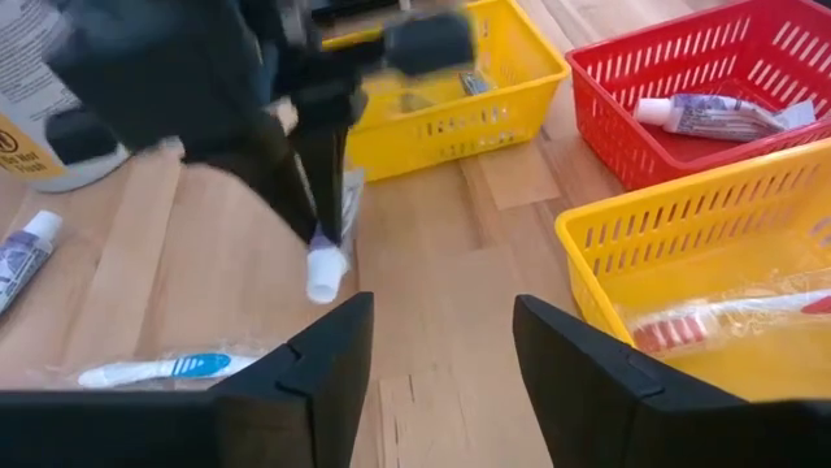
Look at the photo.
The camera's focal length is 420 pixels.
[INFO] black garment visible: no
[INFO] wrapped toothbrush in frame: yes
